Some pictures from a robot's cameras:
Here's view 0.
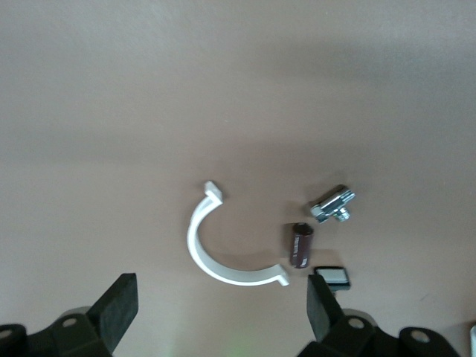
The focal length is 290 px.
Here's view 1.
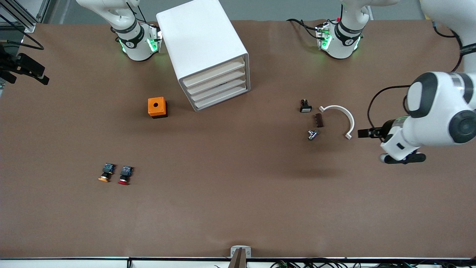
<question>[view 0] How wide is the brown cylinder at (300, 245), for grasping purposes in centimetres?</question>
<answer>2.7</answer>
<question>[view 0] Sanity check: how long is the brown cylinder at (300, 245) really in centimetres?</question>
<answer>6.7</answer>
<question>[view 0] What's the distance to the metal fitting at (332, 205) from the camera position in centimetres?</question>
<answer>38.0</answer>
